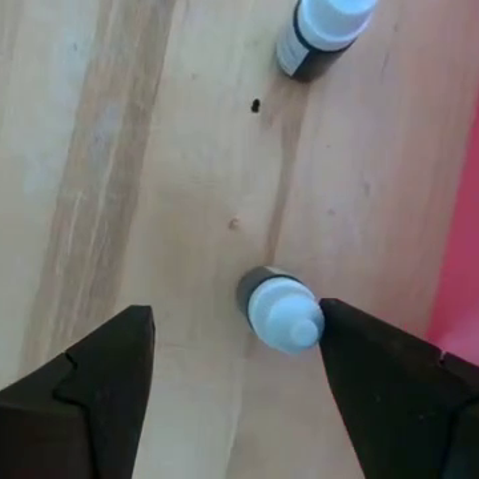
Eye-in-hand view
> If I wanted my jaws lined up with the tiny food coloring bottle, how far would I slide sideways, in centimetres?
Right 1.0 cm
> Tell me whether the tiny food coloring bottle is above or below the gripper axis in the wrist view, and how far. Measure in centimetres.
Up 0.3 cm
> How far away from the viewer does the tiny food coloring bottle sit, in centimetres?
~10.4 cm
